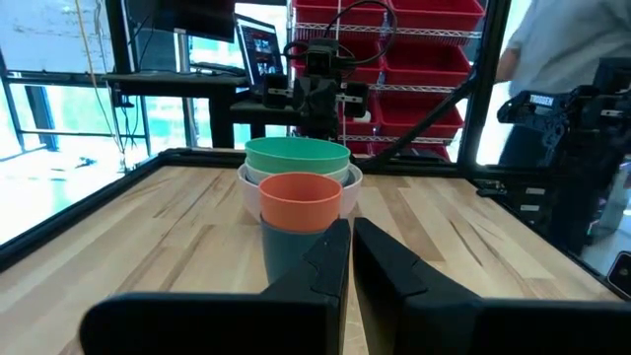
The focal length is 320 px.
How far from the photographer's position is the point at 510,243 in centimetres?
49.1

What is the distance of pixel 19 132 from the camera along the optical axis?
317.2cm

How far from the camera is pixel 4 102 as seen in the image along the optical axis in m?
3.017

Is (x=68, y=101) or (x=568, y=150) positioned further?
(x=68, y=101)

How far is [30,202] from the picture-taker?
2.430 m

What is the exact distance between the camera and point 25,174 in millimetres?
2943

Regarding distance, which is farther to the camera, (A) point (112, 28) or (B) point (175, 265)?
(A) point (112, 28)

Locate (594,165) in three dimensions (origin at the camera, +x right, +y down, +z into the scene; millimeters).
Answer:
(673, -38, 770)

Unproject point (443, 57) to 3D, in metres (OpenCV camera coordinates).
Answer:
(0.928, -0.915, 2.358)

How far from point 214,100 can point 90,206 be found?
2.087ft

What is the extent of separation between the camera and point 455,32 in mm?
2173

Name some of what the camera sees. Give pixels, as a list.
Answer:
- person (552, 49)

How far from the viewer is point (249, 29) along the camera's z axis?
1210 mm

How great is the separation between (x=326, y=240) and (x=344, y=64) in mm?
558

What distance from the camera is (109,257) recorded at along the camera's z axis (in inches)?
16.00

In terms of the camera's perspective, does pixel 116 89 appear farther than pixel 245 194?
Yes

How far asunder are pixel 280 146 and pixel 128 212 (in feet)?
0.911

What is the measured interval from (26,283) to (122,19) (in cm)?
98.7
